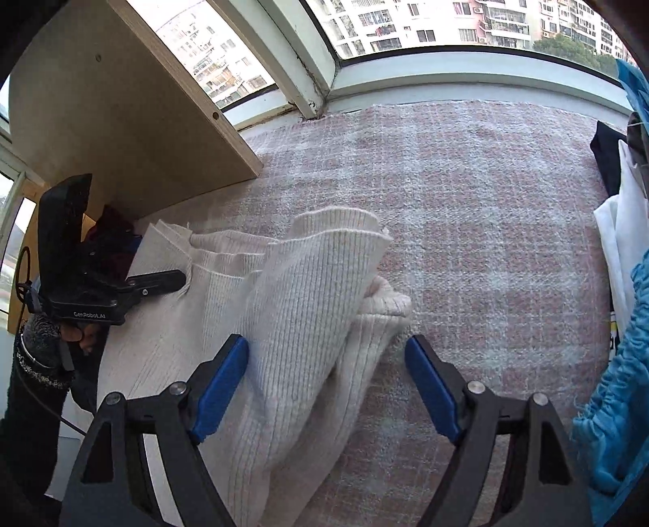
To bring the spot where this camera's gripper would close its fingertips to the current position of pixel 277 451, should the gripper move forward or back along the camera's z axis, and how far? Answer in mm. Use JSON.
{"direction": "back", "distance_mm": 34}

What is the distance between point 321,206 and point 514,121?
0.18 metres

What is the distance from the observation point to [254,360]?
11.2 centimetres

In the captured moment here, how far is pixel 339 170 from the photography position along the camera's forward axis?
189mm

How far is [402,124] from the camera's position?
17.8cm

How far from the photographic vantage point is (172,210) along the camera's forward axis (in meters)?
0.30

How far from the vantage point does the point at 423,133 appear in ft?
0.55

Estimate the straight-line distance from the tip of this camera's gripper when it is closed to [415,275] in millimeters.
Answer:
61

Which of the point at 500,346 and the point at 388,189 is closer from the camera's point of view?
the point at 500,346

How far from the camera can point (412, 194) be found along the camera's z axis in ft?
0.51

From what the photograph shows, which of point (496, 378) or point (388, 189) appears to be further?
point (388, 189)

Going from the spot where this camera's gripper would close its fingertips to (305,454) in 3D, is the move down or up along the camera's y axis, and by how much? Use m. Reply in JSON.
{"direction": "down", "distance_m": 0.066}

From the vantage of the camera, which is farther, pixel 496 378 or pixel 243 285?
pixel 243 285

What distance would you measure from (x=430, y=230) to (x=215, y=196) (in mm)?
227

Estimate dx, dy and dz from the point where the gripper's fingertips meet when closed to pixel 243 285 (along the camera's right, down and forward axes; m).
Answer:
(-0.060, -0.025, 0.042)

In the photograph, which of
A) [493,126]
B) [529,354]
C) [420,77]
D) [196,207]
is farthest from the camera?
[196,207]

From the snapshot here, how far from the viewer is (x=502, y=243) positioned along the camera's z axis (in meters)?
0.12

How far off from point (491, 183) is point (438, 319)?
0.10 metres

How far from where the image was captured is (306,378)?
10.4cm

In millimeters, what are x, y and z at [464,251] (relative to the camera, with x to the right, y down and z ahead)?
(80, -11, 128)

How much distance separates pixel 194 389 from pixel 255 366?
0.127ft

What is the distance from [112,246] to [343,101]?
310mm

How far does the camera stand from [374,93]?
0.21 m

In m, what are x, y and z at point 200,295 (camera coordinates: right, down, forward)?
(-0.102, 0.021, 0.186)

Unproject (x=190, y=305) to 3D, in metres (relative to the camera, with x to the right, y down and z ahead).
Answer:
(-0.114, 0.031, 0.187)

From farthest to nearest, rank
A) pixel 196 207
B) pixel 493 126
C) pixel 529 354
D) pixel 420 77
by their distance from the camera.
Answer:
pixel 196 207, pixel 420 77, pixel 493 126, pixel 529 354

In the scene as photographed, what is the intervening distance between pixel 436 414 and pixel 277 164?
0.769ft
